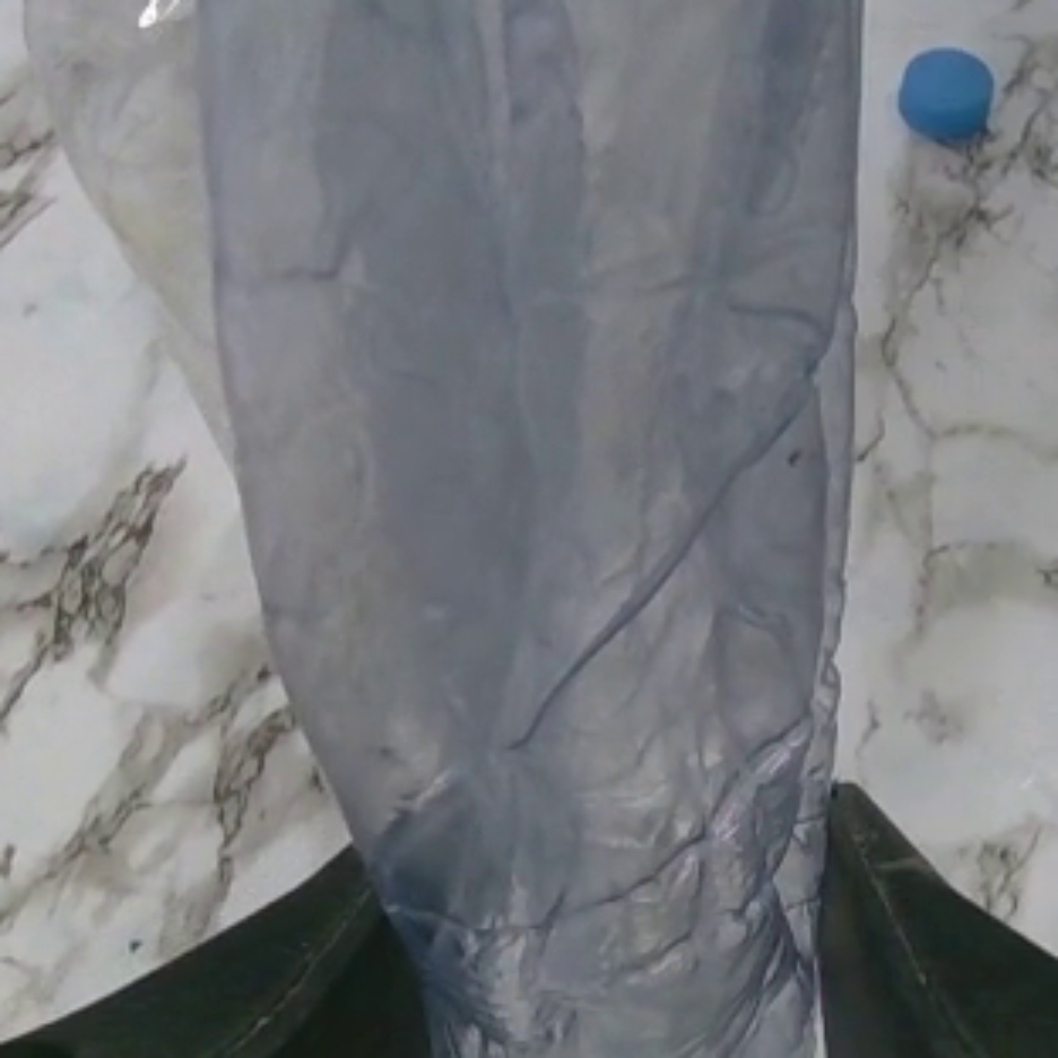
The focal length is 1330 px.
depth to the slim bottle @ column 106, row 28 = 9.4 inches
dist the slim bottle @ column 106, row 28 to the blue cap @ column 944, row 103 = 11.8 inches
the blue cap grasp width = 1.2 inches
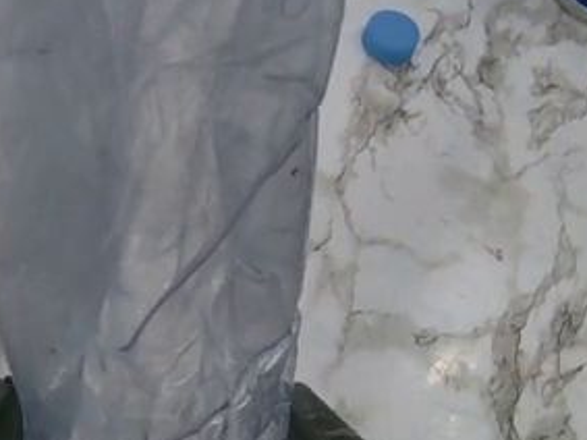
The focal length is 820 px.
depth to the blue cap = 18.4 inches
